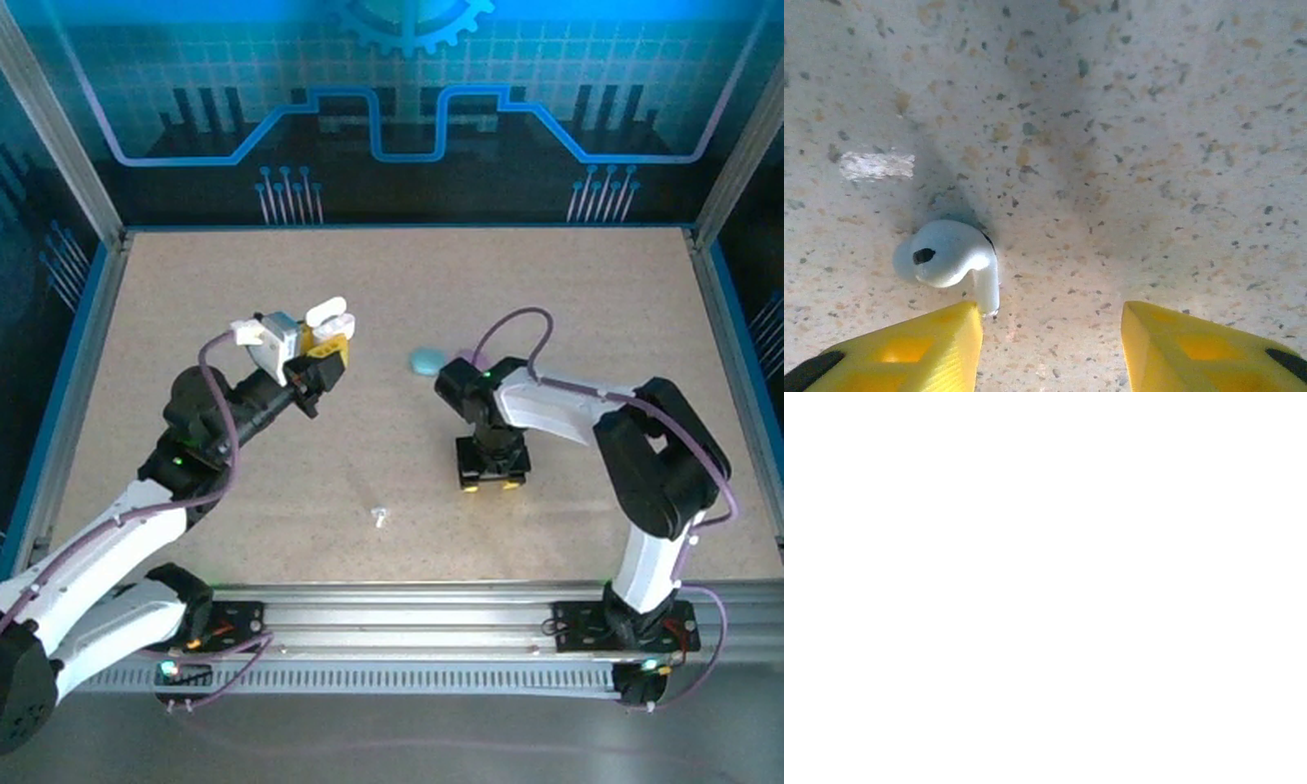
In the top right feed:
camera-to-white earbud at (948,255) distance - 7 centimeters
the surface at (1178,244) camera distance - 8 centimeters
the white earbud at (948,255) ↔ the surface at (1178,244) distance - 6 centimeters
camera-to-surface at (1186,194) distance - 8 centimeters
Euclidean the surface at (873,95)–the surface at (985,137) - 2 centimeters
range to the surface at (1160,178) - 7 centimeters
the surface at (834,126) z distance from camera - 7 centimeters
